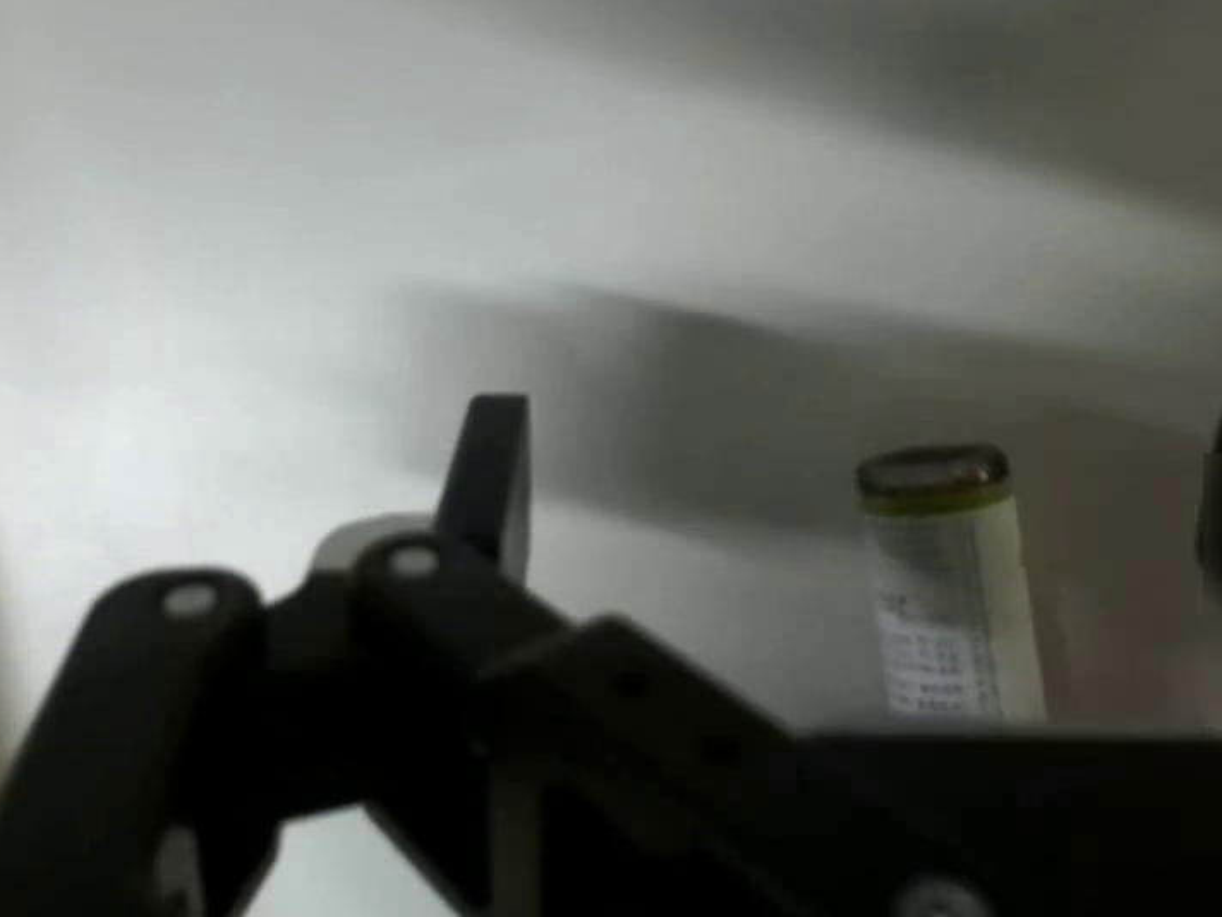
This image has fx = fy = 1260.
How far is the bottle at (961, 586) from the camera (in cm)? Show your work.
Real size ~ 2.4 cm
Opposite edges: (872, 599), (1026, 577)
Apparent size = sqrt((1026 - 872)**2 + (599 - 577)**2) = 156 px
Distance = focal length * real size / apparent size = 1260 * 2.4 / 156 = 19.4 cm
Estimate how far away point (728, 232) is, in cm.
21.2
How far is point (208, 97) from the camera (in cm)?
20.6
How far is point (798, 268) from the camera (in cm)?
21.3
